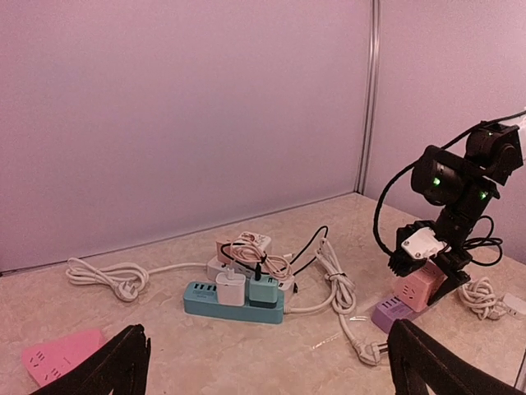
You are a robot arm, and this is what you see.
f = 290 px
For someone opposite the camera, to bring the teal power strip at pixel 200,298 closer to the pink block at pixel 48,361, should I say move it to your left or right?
right

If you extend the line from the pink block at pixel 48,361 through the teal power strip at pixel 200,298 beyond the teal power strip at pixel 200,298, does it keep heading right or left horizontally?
right

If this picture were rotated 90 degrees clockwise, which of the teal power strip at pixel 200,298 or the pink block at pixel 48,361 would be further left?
the pink block

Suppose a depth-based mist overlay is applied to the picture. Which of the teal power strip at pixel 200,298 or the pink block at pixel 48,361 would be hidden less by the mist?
the pink block

